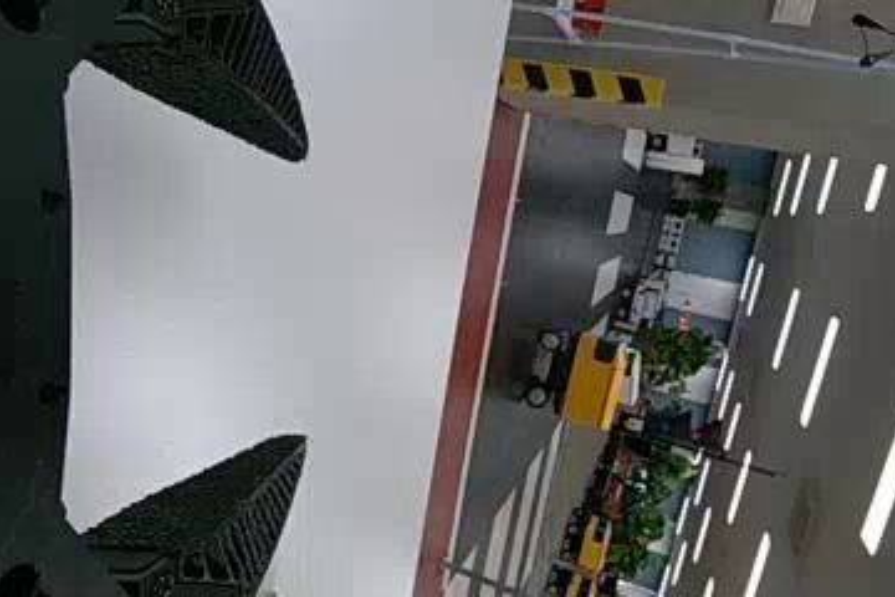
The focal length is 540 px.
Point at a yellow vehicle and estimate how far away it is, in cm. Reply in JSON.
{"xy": [582, 379], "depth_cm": 438.1}
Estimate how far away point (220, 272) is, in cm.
27.7
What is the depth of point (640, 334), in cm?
929.9
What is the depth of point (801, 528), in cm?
527.3
